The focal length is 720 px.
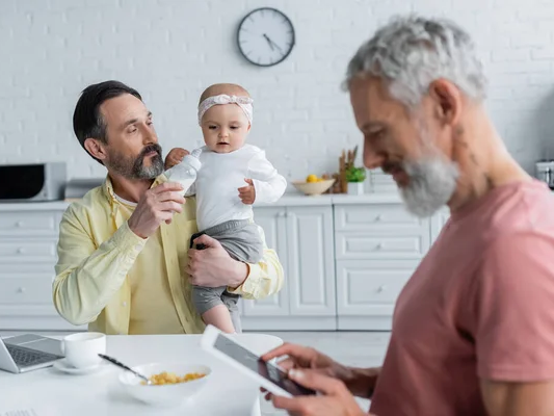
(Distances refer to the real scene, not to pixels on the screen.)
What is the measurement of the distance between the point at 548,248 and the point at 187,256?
57.7 inches

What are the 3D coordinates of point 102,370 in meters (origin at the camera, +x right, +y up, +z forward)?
(-0.39, -0.36, 1.59)

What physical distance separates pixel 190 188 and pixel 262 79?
2590 mm

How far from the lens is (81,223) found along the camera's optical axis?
7.06 feet

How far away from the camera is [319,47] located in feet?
15.9

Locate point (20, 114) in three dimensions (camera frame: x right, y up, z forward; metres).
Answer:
(-1.88, 0.68, 5.23)

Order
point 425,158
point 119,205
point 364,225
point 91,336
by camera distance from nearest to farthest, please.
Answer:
1. point 425,158
2. point 91,336
3. point 119,205
4. point 364,225

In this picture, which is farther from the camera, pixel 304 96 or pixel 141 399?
pixel 304 96

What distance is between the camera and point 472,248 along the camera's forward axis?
38.5 inches

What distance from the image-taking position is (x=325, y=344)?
4126 mm

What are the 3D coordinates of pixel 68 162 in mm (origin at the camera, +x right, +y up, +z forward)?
(-1516, 328, 5192)

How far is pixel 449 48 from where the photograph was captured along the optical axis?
1028 mm

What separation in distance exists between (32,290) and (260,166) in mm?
2776

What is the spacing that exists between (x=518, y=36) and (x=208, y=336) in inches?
160

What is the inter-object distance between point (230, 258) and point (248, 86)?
9.47 feet

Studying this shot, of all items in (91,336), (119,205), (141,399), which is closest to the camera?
(141,399)

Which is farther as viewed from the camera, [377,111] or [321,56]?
[321,56]

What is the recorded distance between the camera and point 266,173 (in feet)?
8.20

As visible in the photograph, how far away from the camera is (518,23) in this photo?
15.2 feet

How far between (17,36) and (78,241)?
11.9ft

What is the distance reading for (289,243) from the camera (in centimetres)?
439

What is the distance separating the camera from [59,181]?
4.95 m
